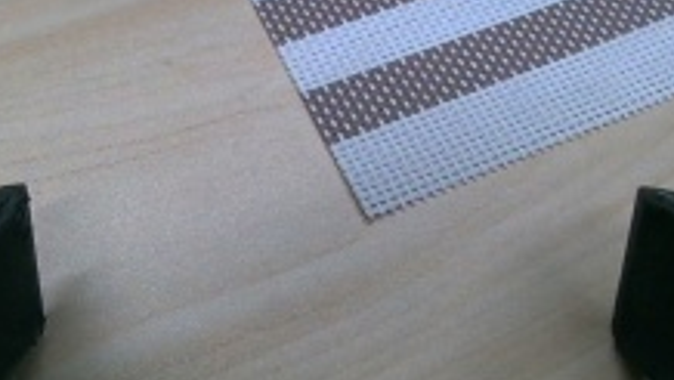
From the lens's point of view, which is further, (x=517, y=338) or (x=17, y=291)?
(x=517, y=338)

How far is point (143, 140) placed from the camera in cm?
11.3

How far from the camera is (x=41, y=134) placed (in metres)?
0.11

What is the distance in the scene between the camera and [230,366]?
97 mm

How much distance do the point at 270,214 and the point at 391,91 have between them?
3.2 cm

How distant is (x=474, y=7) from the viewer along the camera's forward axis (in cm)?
13.1

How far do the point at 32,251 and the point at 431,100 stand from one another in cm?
7.1

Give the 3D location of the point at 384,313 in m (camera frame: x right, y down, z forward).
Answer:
(0.007, 0.019, 0.103)

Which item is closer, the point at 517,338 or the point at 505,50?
the point at 517,338

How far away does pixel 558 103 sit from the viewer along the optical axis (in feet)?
0.40

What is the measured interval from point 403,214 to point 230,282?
0.099 ft

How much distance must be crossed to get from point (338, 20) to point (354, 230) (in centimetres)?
4.3

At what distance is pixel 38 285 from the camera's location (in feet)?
0.31

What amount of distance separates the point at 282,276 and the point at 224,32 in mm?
49

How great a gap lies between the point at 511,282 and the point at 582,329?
0.01 m

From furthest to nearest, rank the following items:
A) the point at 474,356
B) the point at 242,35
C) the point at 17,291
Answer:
the point at 242,35 > the point at 474,356 > the point at 17,291

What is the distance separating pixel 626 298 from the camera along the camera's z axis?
0.09m

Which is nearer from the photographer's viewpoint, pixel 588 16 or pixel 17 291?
pixel 17 291

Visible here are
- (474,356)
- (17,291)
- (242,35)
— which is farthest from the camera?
(242,35)

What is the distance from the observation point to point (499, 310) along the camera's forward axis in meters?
0.10

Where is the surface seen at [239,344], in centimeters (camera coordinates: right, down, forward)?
(-1.5, 2.3, 9.9)

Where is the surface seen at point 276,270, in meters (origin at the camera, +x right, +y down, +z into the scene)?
(-0.010, 0.013, 0.104)

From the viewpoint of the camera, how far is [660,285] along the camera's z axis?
0.263 ft
